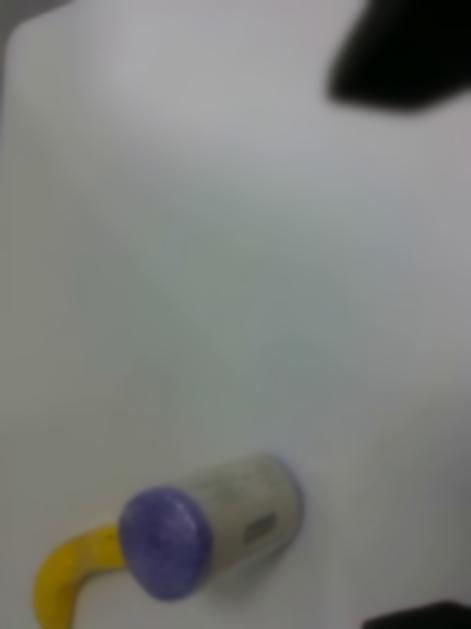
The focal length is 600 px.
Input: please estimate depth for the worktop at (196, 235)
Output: Maybe 48.8 centimetres.
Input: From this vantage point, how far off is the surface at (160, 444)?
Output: The depth is 49.7 centimetres.
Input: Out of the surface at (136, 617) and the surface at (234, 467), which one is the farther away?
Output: The surface at (136, 617), by depth.
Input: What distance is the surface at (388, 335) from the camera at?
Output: 39.0 centimetres, roughly.
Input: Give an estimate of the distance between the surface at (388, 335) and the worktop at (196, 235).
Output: They're about 18.1 centimetres apart.
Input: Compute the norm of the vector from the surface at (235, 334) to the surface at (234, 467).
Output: They're about 10.5 centimetres apart.
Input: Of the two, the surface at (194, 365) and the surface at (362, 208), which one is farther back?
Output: The surface at (194, 365) is more distant.
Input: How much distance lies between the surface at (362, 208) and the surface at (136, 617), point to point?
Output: roughly 37.5 centimetres
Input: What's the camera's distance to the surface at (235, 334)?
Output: 45.9 centimetres from the camera.
